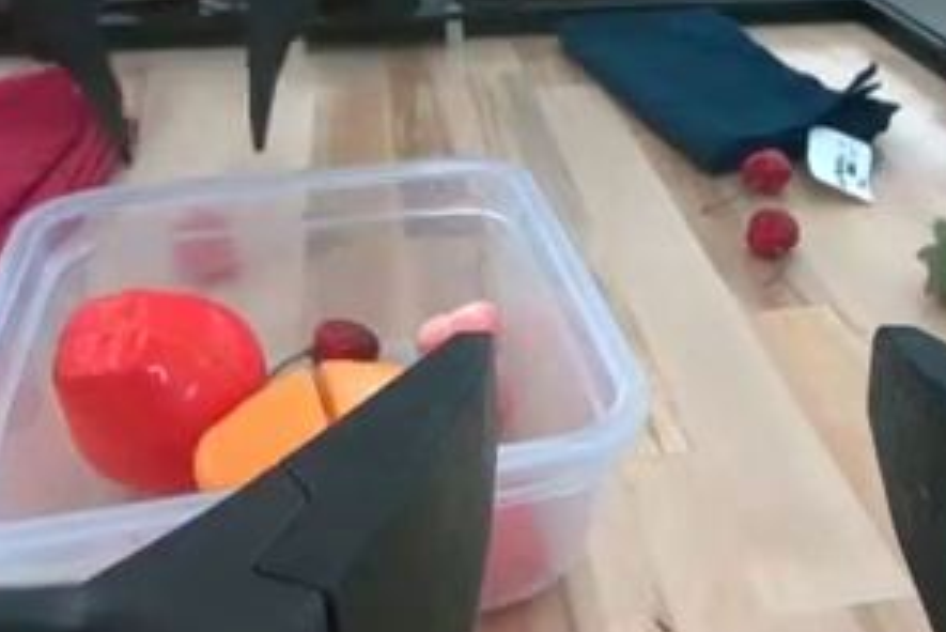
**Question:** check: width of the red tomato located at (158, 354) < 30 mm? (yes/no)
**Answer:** No

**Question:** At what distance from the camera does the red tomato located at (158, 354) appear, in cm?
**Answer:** 29.6 cm

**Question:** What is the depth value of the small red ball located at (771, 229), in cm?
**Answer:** 46.1 cm

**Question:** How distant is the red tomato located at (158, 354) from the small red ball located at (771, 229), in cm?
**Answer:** 26.4 cm

